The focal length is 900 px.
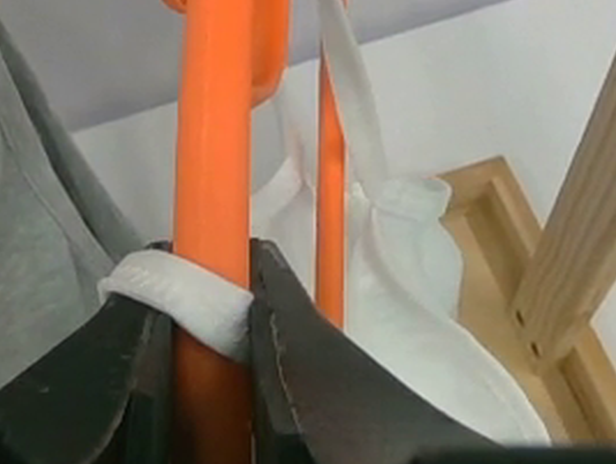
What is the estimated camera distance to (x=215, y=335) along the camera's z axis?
110mm

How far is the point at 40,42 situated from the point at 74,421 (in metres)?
0.626

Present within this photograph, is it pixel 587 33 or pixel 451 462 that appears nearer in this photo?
pixel 451 462

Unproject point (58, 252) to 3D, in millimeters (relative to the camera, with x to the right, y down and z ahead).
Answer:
(-96, 8, 343)

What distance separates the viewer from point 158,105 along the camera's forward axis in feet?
2.498

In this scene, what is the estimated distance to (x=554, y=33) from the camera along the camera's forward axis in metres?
0.767

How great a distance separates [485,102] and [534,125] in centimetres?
4.2

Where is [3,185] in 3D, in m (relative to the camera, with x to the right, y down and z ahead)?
(-0.106, -0.016, 0.304)

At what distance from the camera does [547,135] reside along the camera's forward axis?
72.4 cm

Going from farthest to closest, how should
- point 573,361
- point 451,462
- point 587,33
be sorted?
1. point 587,33
2. point 573,361
3. point 451,462

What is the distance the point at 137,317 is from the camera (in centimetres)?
10.7

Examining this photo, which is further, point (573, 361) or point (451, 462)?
point (573, 361)

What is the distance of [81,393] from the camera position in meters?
0.085

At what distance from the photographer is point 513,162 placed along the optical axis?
2.345 ft

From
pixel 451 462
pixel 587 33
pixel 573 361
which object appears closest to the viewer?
pixel 451 462

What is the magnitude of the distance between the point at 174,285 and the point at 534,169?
2.067ft

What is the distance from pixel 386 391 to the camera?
89 mm

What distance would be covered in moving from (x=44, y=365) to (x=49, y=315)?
269mm

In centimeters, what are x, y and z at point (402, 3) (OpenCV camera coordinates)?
(7.8, -19.2, 75.5)

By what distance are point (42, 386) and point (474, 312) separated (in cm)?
58.7

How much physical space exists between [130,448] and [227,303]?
41mm

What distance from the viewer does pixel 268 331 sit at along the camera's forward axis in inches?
4.13
